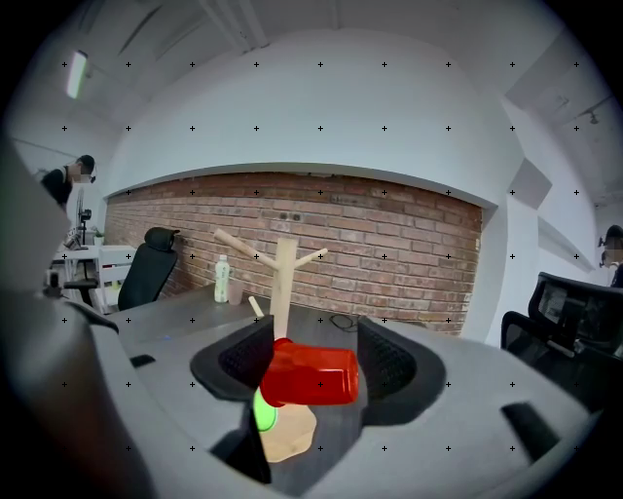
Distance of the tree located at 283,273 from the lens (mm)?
approx. 147 millimeters
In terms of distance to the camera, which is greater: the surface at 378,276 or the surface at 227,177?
the surface at 227,177
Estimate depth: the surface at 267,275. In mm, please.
approx. 759 millimeters
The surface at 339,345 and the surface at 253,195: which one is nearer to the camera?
the surface at 339,345
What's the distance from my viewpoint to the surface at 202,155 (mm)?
approx. 690 millimeters
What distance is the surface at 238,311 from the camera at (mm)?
approx. 557 millimeters
